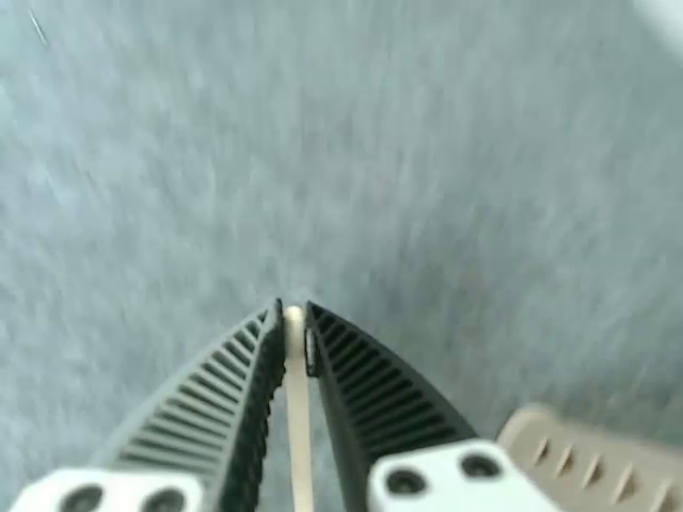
### Quick check: how far is the surface at (617, 353) from the surface at (114, 35)? Tell me briefly.
Roughly 308 millimeters in a straight line.

### What's the distance to the surface at (617, 353) from the camera position? Tell me briefly.
275 millimeters or so.

### The surface at (423, 365) — depth? Tell me briefly.
245 millimeters or so.

### Estimate the distance between the camera and the surface at (222, 91). Tell me briefly.
The camera is 235 millimeters from the surface at (222, 91).

### Say how far the surface at (95, 114) is from the surface at (83, 92). Tell me briefly.
~11 millimeters

### How far back from the lens is the surface at (83, 92)? Tell me briefly.
Around 222 millimeters.

### How far away from the viewer does the surface at (95, 114) sit? Tell me briefly.
It's roughly 223 millimeters from the lens.

